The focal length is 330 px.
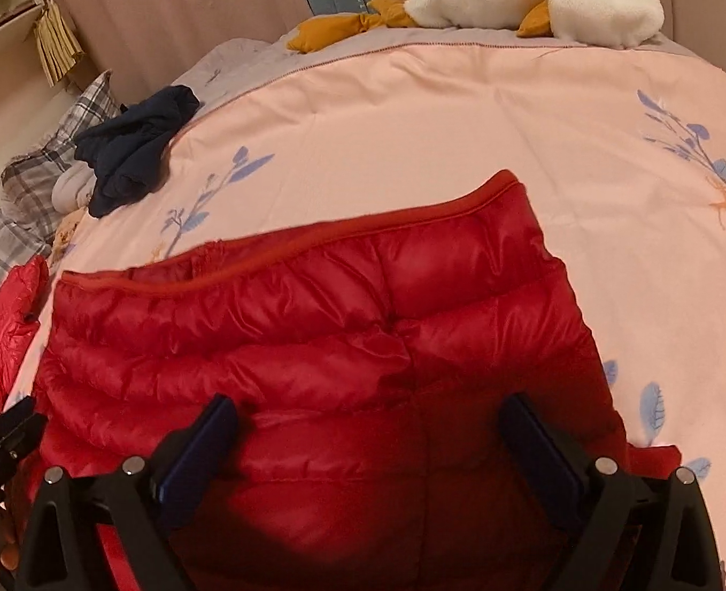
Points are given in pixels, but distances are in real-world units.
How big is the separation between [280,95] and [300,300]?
0.411 m

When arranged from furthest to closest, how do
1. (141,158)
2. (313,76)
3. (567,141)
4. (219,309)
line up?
(141,158) > (313,76) > (567,141) > (219,309)

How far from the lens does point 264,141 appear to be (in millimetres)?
428

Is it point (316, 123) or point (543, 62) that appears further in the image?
point (316, 123)

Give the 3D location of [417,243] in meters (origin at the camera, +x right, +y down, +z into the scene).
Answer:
(0.020, -0.019, 0.120)

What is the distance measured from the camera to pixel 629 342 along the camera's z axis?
13.0 cm

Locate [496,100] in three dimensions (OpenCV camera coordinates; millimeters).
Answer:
(150, -223, 306)

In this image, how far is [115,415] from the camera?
4.41 inches

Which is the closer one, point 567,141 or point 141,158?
point 567,141

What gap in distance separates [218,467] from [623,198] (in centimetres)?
28.8

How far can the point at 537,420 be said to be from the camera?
0.081 metres

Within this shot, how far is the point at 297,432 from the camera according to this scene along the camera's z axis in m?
0.107

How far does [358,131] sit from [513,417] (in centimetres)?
34.7

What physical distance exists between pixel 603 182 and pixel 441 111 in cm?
20.1

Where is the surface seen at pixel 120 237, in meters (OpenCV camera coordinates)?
(-0.400, -0.099, 0.430)

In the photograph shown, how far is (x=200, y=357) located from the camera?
130 mm

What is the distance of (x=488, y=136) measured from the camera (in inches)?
10.68

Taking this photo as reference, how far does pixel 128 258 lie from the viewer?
0.367 meters

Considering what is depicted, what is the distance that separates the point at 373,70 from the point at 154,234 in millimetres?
361

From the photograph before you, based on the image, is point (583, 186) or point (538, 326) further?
point (583, 186)

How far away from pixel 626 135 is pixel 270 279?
0.345 metres

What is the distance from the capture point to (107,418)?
4.32 inches

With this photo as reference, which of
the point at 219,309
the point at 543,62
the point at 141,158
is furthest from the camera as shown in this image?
the point at 141,158
